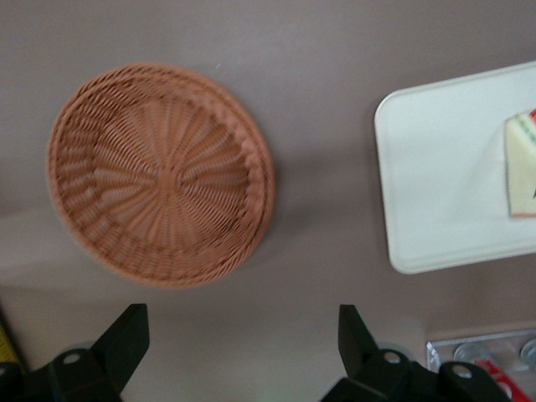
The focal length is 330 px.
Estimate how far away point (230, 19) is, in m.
0.40
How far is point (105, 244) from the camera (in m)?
0.46
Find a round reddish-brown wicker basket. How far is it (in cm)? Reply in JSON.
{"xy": [158, 172], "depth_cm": 44.8}
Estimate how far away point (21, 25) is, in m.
0.41
